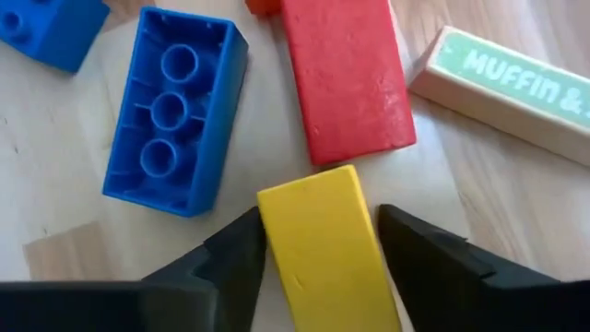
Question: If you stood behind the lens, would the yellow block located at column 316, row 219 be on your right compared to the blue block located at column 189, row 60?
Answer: yes

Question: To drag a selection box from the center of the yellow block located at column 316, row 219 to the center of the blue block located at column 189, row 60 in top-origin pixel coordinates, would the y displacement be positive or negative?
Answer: negative

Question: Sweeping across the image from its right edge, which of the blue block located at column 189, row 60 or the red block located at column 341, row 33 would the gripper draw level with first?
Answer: the red block

